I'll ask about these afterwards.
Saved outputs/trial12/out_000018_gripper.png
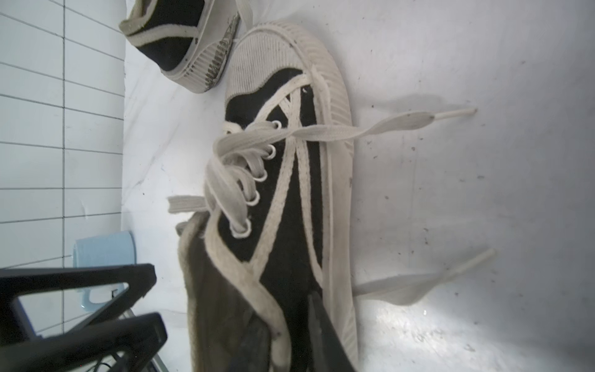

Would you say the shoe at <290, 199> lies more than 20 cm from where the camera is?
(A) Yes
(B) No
B
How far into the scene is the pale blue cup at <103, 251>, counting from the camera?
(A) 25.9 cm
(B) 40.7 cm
B
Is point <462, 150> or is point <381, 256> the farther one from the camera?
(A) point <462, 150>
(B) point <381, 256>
B
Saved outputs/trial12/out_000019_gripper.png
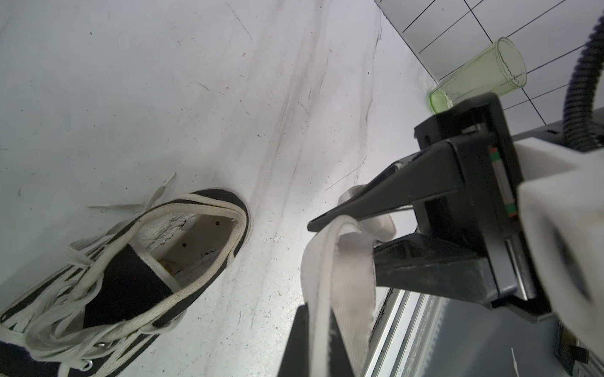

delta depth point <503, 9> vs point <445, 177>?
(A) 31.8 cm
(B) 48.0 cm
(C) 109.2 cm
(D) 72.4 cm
A
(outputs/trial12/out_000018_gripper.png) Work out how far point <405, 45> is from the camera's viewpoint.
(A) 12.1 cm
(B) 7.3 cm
A
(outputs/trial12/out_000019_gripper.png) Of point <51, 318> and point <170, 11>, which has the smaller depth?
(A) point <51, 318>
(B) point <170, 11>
A
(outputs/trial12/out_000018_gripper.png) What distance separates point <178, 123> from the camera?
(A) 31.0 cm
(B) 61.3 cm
A
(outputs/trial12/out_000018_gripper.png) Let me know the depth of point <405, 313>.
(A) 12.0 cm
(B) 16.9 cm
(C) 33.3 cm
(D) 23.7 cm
A
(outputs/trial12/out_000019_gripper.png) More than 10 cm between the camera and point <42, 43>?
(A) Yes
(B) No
A
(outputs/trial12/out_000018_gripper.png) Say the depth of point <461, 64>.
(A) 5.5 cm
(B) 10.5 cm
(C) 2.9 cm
B
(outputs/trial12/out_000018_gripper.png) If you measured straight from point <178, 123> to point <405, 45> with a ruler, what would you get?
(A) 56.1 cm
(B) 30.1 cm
B
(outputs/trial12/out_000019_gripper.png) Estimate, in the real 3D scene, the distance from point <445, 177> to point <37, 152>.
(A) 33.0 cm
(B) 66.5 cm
A
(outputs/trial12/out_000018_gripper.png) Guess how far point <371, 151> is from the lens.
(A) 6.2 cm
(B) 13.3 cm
B
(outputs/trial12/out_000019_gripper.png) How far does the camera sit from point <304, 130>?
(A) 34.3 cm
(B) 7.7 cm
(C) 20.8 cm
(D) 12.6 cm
A
